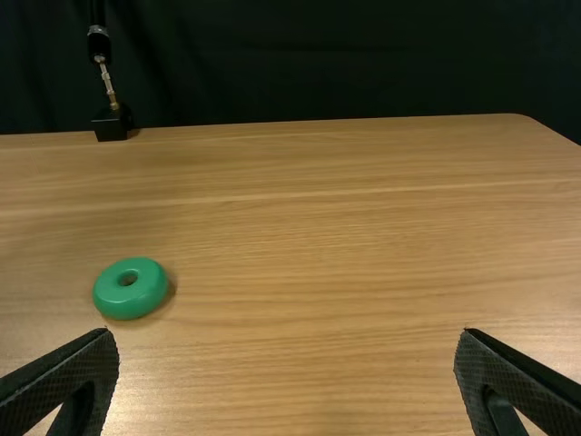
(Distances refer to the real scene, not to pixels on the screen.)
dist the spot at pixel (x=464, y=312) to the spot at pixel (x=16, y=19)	80cm
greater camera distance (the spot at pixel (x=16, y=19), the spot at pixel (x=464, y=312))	the spot at pixel (x=16, y=19)
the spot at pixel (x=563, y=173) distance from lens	45cm
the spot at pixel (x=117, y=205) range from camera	41cm
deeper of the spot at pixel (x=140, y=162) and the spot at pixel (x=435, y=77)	the spot at pixel (x=435, y=77)
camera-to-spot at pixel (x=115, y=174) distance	47cm
